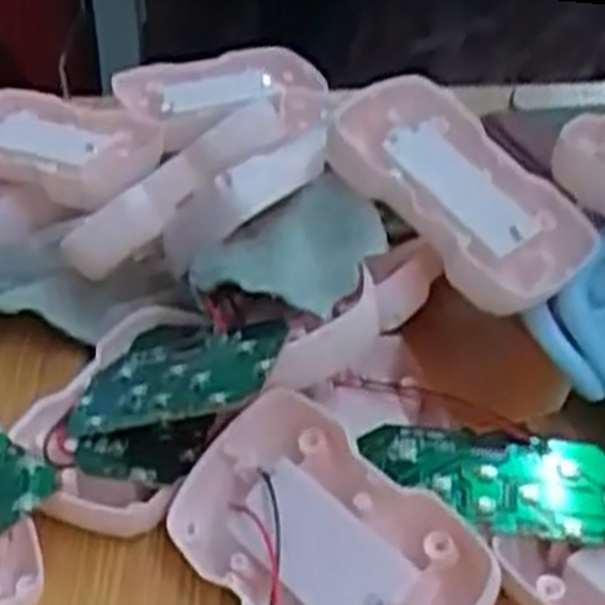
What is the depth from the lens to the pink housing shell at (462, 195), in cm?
36.2
